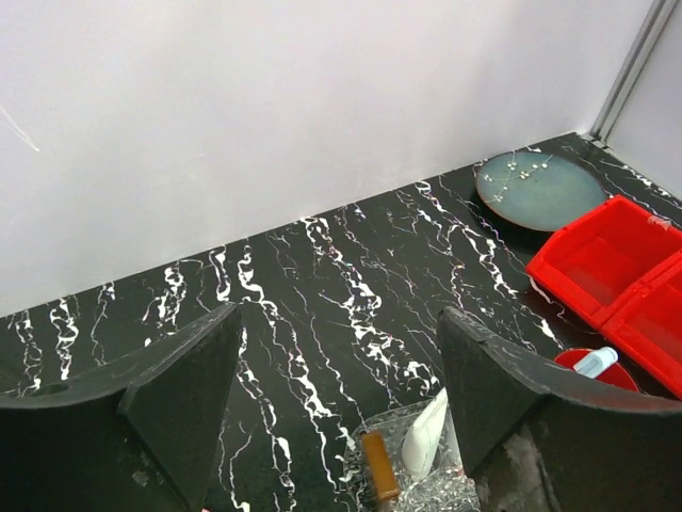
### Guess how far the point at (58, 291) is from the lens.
Approx. 60.8 centimetres

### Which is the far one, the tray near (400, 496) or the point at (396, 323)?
The point at (396, 323)

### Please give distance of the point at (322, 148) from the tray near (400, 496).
Approx. 46.7 centimetres

